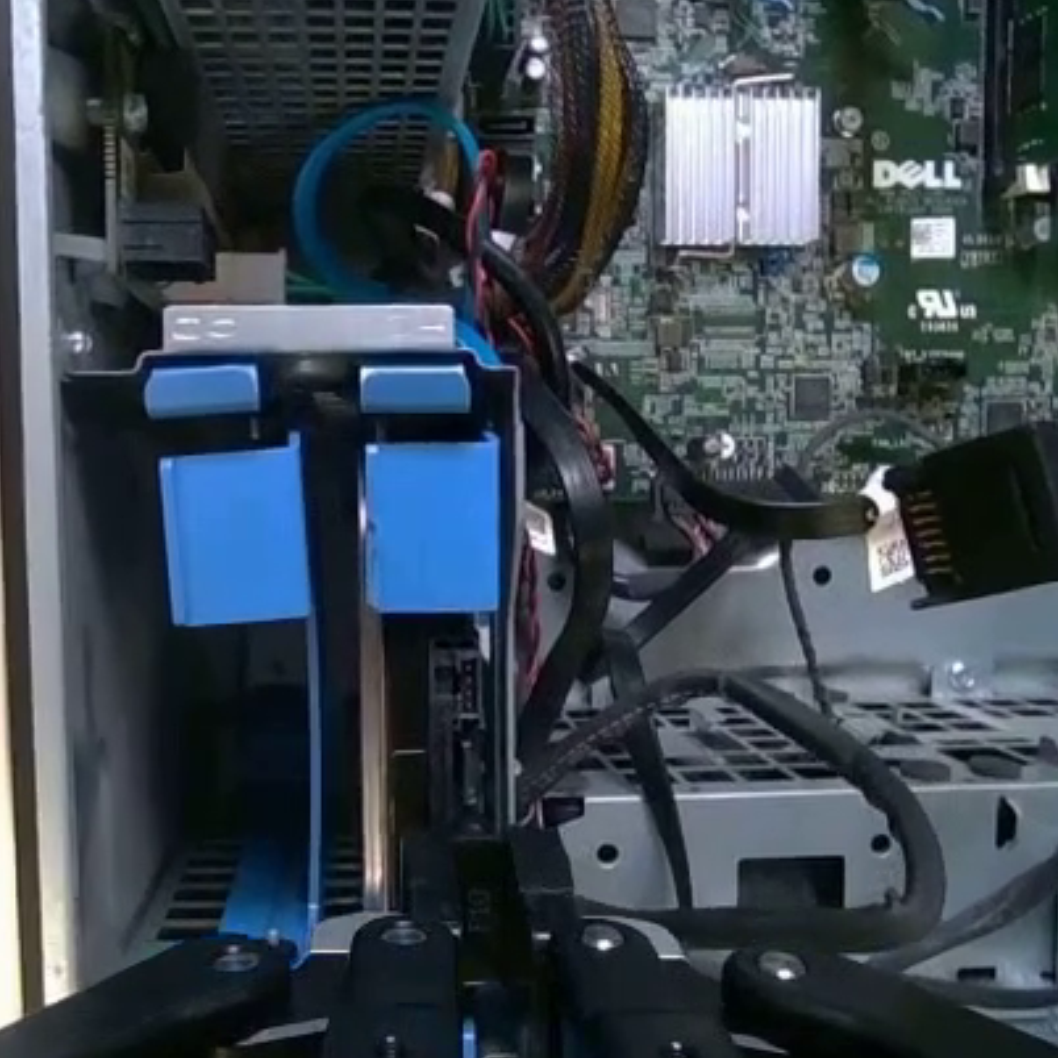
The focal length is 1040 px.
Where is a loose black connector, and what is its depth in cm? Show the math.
Position in the image: (985, 519)
Edges: (975, 439), (1011, 590)
Apparent size = √((1011 - 975)² + (590 - 439)²) = 155 px
Physical size ≈ 1.4 cm
Distance = focal length · physical size / apparent size = 1040 · 1.4 / 155 = 9.4 cm
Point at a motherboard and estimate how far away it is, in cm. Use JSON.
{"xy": [817, 248], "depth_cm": 29.5}
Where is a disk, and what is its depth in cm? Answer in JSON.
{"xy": [427, 519], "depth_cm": 16.1}
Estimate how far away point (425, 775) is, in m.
0.168
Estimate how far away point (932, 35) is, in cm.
29.2
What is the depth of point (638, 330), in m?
0.295
